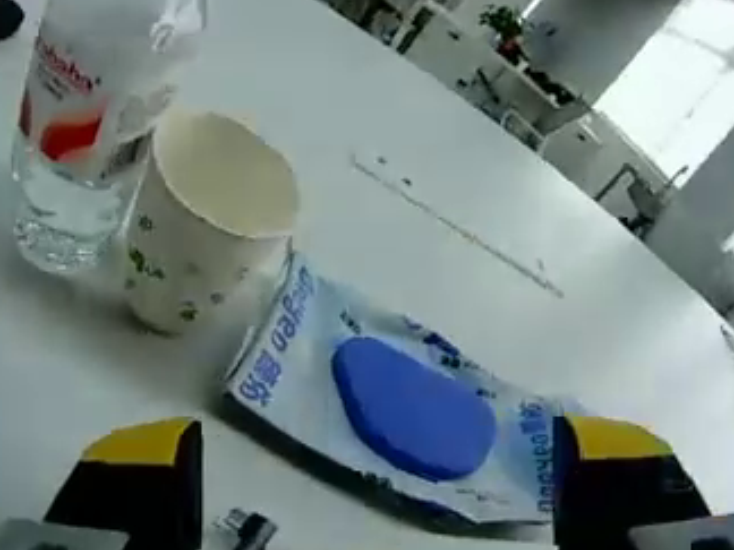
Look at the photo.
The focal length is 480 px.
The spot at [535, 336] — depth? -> The z-distance from the camera to the spot at [535, 336] is 0.418 meters.
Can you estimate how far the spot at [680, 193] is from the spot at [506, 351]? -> As the crow flies, the spot at [506, 351] to the spot at [680, 193] is 3.273 meters.
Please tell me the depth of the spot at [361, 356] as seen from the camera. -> From the viewpoint of this photo, the spot at [361, 356] is 0.256 meters away.
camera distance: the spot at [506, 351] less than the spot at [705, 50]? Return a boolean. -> True
